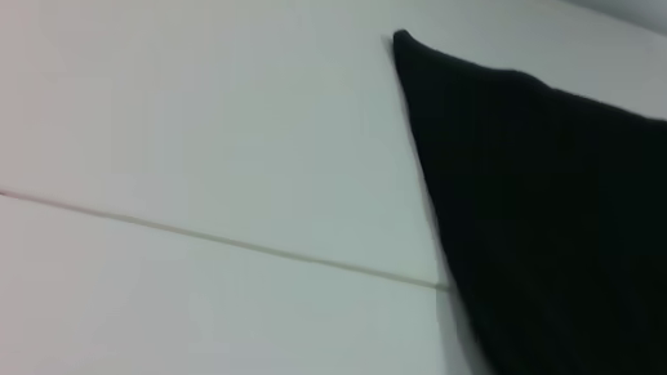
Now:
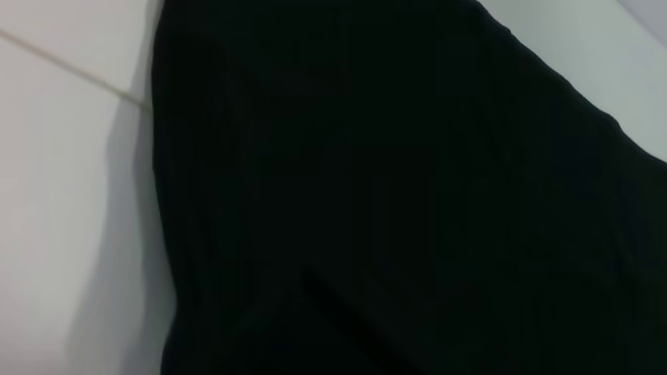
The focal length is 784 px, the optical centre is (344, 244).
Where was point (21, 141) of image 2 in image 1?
[389, 339]
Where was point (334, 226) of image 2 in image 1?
[631, 344]
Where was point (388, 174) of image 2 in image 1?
[654, 289]
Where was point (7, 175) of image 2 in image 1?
[391, 366]
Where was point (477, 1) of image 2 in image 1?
[663, 120]
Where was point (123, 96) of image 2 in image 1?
[436, 287]
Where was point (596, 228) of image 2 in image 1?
out of view
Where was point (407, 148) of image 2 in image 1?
[659, 263]
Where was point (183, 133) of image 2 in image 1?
[488, 301]
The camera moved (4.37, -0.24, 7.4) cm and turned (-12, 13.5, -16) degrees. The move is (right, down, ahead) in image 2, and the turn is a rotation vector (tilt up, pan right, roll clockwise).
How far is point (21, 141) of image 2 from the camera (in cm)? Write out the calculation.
Same point in image 1: (389, 339)
Lens distortion: small
Corrected for the turn = (389, 339) rotated by (12, -13.5, 16) degrees = (199, 158)
Parallax in x = 199 - 21 = 178 px
Pixels from centre = 199 - 344 = -145 px
Depth = (focal length * move right - pixels from centre * move ahead) / parallax = (784 * 4.37 - (-145) * 7.4) / 178 = (3426.08 - (-1073)) / 178 = 4499.08 / 178 = 25.3 cm
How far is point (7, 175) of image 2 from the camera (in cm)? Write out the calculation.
Same point in image 1: (391, 366)
Lens distortion: small
Corrected for the turn = (391, 366) rotated by (12, -13.5, 16) degrees = (194, 185)
Parallax in x = 194 - 7 = 187 px
Pixels from centre = 194 - 344 = -150 px
Depth = (focal length * move right - pixels from centre * move ahead) / parallax = (784 * 4.37 - (-150) * 7.4) / 187 = (3426.08 - (-1110)) / 187 = 4536.08 / 187 = 24.3 cm
